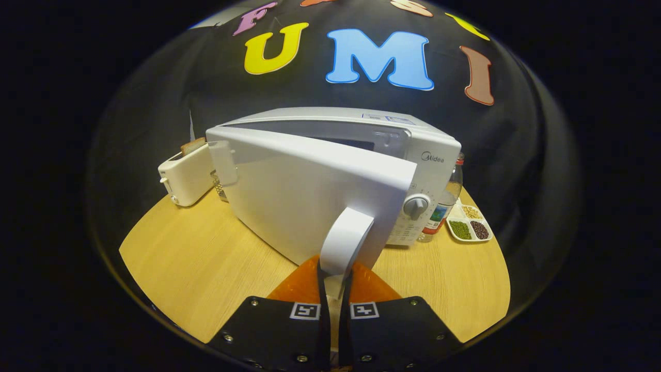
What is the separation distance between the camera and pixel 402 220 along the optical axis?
9.67 inches

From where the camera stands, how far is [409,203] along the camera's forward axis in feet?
0.717

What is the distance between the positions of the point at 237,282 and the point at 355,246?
0.256 metres

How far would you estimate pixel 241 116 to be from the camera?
0.580m

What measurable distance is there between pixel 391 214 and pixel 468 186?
2.129ft

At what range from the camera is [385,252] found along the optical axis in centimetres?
29.3

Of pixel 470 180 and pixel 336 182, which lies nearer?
pixel 336 182

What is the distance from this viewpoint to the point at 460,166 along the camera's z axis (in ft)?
0.725

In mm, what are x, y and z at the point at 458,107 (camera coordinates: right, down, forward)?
(398, -315, 368)

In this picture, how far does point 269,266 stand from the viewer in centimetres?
25.3

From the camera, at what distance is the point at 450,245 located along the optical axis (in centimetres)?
29.3

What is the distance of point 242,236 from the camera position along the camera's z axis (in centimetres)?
30.7

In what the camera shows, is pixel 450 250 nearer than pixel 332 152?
No

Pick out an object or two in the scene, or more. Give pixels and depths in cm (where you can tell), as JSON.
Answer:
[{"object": "clear bottle", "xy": [447, 201]}, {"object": "white toaster", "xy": [187, 175]}, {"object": "curved white door handle", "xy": [347, 240], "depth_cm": 9.9}, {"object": "small jar", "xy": [221, 188]}, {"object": "white microwave", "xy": [433, 155], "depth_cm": 17.1}, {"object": "round wooden table", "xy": [196, 263]}]

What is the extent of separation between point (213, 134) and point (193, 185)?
0.324 metres

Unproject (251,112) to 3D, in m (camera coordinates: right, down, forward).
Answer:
(-0.349, -0.381, 0.564)

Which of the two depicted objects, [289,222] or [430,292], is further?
[430,292]

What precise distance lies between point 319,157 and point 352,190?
0.032 metres
